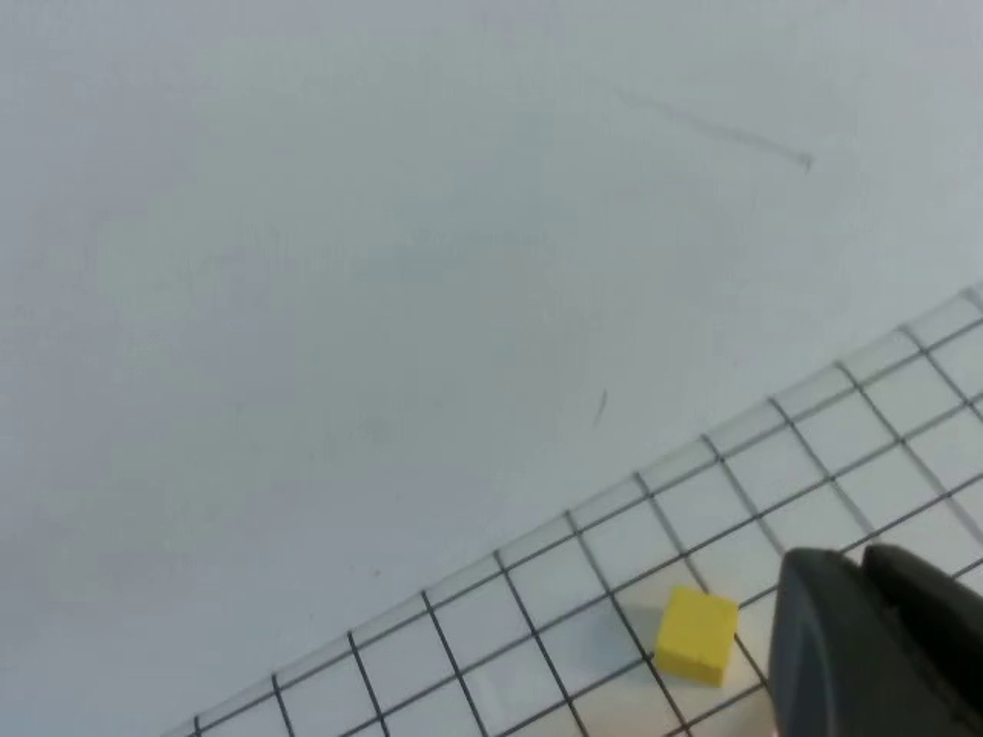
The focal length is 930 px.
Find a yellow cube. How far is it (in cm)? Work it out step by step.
Position in the image: (695, 636)
Endpoints: (684, 678), (710, 592)
Span in pixels = √((710 − 684)² + (678 − 592)²) = 90 px
True span ≈ 4.8 cm
Depth = focal length × true span / span in pixels = 930 × 4.8 / 90 = 49.6 cm
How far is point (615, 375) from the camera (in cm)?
47.9
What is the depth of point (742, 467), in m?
0.586
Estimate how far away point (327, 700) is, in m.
0.541
